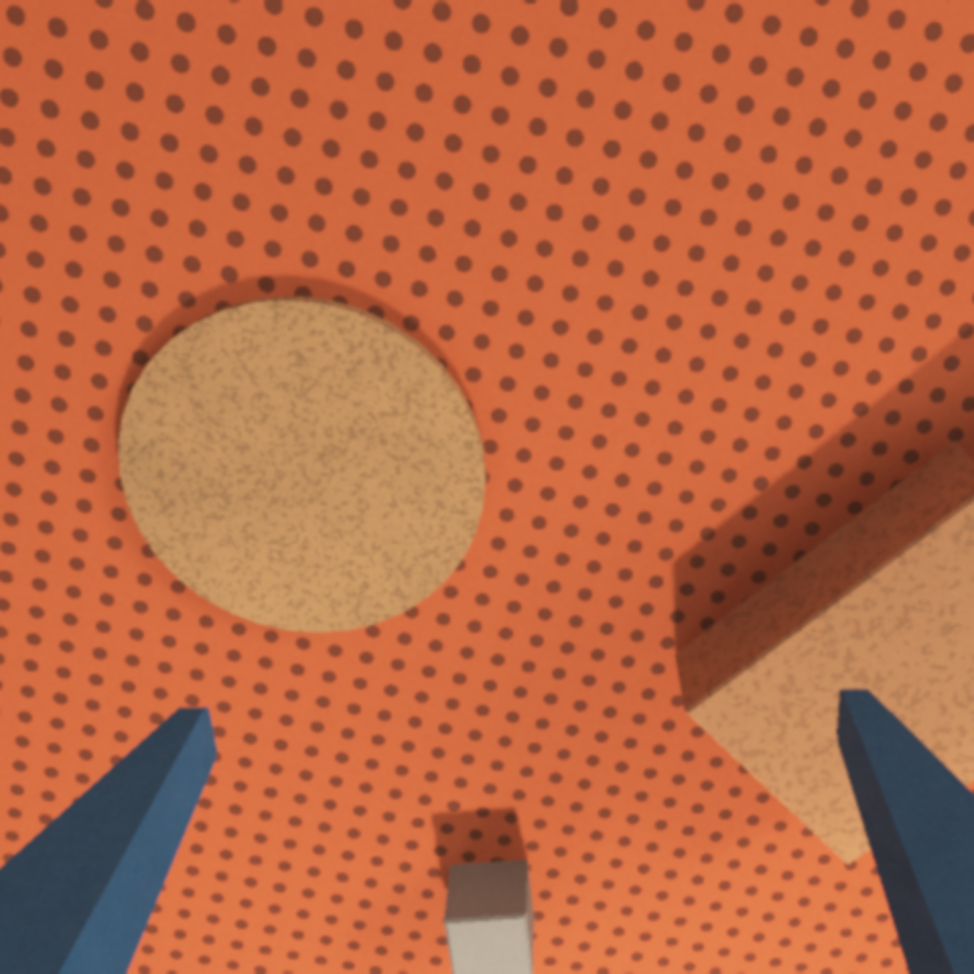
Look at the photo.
<question>Measure the sideways offset of the box seen at <910, 634> from the jaws. In centimeters, please. Format: JSON Positive means right.</question>
<answer>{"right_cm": 8.7}</answer>
<question>How far must you still advance to be level with the box seen at <910, 634>? In centimeters, please. Format: JSON</question>
<answer>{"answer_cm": 10.4}</answer>
<question>Hey, is the hand aimed at the spot at <867, 453> to within about 5 cm? Format: JSON</question>
<answer>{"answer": false}</answer>
<question>the coaster seen at <303, 463> less than 30 cm from the end effector fingertips
Format: JSON</question>
<answer>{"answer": true}</answer>
<question>Exercise: find the lateral displacement from the fingertips to the spot at <701, 360>. In centimeters, please. Format: JSON Use signs: + is right.</question>
<answer>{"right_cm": 3.7}</answer>
<question>How far forward must the end effector still travel before its fingertips come level with the block seen at <490, 918>? In centimeters, please. Format: JSON</question>
<answer>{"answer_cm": 10.7}</answer>
